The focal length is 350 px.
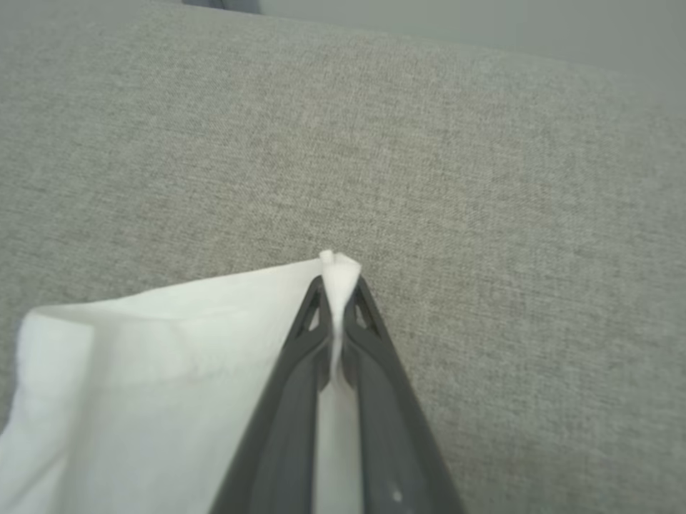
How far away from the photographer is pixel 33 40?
0.159 metres

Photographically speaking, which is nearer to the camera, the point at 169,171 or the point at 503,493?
the point at 503,493

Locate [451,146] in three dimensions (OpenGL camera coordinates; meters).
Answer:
(0.044, 0.044, -0.144)

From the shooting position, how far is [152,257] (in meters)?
0.118

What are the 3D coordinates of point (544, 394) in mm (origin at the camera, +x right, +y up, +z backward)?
(62, -42, -111)

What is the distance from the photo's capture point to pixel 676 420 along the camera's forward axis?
11.1 cm

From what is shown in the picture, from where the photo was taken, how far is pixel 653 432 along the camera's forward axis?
11.0 centimetres

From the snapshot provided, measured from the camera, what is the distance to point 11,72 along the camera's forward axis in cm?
14.9

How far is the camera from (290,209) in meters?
0.128

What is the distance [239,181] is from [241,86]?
0.051 metres

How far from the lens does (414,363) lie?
11.1 cm

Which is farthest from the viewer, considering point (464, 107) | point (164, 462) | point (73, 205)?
point (464, 107)

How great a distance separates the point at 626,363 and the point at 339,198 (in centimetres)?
10.9

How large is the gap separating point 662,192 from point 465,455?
129mm

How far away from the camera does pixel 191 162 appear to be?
13.3cm

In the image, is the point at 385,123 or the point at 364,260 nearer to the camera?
the point at 364,260

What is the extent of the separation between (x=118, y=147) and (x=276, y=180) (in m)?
0.066
